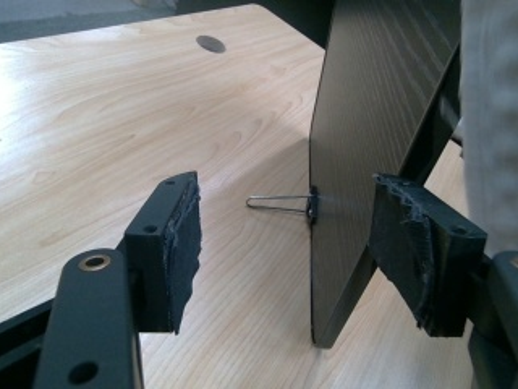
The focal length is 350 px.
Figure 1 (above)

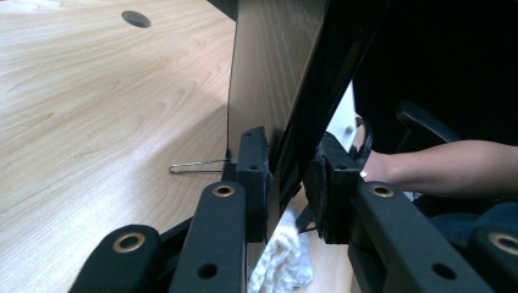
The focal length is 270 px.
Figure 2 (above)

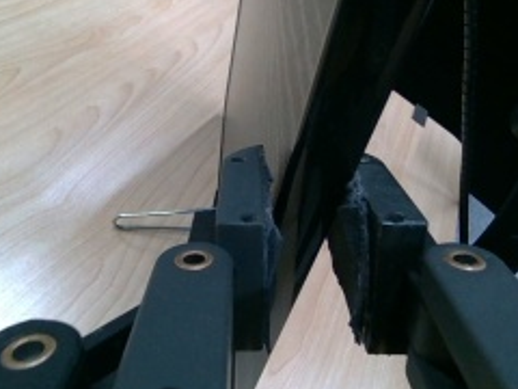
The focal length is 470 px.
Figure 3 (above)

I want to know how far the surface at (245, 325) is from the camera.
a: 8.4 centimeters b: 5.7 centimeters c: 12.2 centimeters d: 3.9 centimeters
a
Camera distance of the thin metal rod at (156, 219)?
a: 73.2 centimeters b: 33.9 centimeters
b
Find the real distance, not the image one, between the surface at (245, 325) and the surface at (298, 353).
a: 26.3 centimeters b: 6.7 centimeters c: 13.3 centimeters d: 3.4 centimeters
a
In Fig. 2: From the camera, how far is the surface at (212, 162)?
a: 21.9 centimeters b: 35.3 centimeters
b
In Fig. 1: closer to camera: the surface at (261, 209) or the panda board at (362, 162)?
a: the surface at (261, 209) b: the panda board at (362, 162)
b
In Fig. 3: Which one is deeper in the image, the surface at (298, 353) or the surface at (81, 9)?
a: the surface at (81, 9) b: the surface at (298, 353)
a
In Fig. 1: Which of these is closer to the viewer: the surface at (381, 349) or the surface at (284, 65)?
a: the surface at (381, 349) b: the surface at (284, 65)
a
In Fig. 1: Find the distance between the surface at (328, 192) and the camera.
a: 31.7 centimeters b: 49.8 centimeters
a
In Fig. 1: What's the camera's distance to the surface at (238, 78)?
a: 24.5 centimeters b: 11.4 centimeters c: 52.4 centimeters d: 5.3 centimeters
c
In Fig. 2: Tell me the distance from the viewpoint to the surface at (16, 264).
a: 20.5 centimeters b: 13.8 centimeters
a
